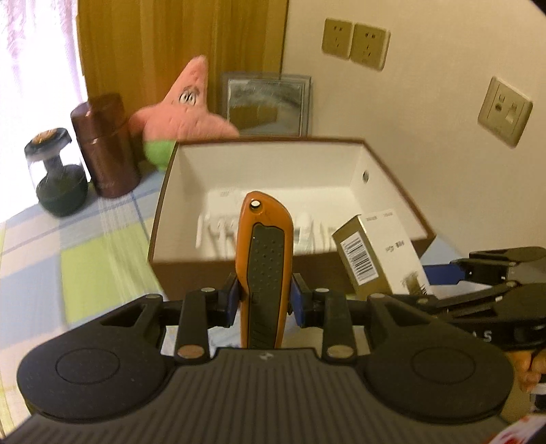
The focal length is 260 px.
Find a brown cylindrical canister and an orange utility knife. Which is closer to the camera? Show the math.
Brown cylindrical canister: at (99, 121), depth ≈ 35.1 cm
Orange utility knife: at (266, 227), depth ≈ 13.2 cm
Comparison: 13.2 < 35.1
Closer: orange utility knife
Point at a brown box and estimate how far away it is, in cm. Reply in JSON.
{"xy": [328, 181], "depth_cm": 49.6}
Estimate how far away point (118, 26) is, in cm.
32.6
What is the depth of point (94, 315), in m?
0.27
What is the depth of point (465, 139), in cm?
32.8
